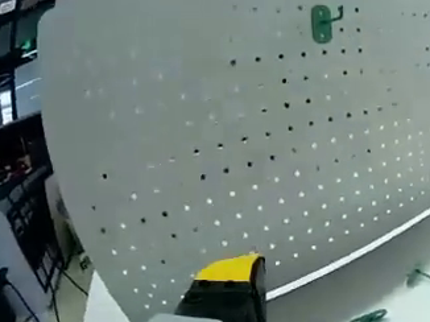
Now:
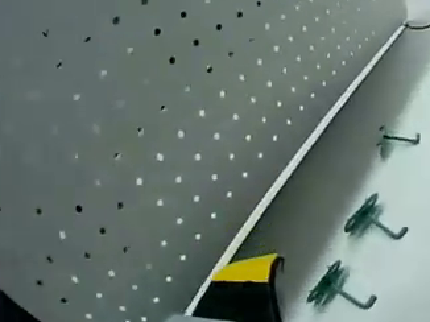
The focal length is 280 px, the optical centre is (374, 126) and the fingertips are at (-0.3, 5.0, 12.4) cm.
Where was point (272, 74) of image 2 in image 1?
[346, 192]
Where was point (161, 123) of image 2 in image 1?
[248, 195]
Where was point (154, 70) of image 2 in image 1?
[257, 159]
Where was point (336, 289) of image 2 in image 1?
out of view
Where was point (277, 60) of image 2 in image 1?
[354, 183]
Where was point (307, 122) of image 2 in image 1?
[363, 237]
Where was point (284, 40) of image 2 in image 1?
[364, 169]
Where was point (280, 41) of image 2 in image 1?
[360, 169]
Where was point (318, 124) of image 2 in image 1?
[372, 242]
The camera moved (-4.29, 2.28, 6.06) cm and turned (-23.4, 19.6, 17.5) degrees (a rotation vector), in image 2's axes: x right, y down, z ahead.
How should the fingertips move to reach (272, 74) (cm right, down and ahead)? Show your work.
Match in image 1: (346, 192)
Lens distortion: too large to triangulate
Estimated depth ~ 26.3 cm
Right of the camera ~ -10.2 cm
Down from the camera ~ -5.2 cm
From the fingertips = (right, down, depth) - fingertips = (-10.2, -5.2, 26.3) - (-0.3, 5.0, 12.4) = (-9.9, -10.2, 13.9) cm
Would closing now pinch that exact spot? no
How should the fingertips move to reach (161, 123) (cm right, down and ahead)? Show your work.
Match in image 1: (248, 195)
Lens distortion: too large to triangulate
Estimated depth ~ 16.3 cm
Right of the camera ~ -15.8 cm
Down from the camera ~ -0.2 cm
From the fingertips = (right, down, depth) - fingertips = (-15.8, -0.2, 16.3) - (-0.3, 5.0, 12.4) = (-15.5, -5.2, 3.9) cm
Would closing now pinch that exact spot? no
